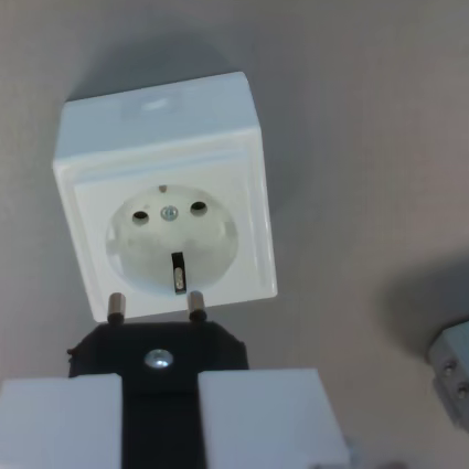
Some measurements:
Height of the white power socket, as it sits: 4.9 cm
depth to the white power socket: 19.8 cm
